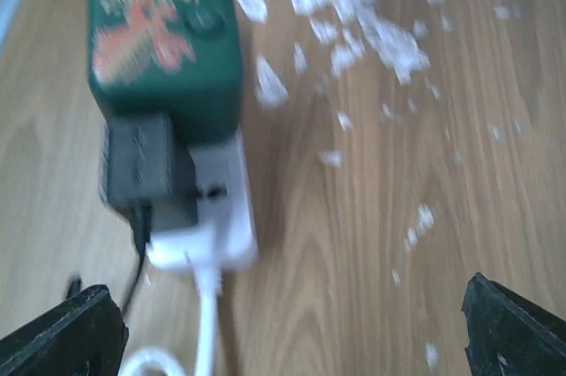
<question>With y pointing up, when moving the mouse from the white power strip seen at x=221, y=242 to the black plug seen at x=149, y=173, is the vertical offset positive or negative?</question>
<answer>positive</answer>
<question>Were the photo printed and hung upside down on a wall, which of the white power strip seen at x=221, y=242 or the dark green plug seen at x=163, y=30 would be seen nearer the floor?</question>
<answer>the dark green plug</answer>
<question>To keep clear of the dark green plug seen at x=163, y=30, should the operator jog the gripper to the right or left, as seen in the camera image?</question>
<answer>right</answer>
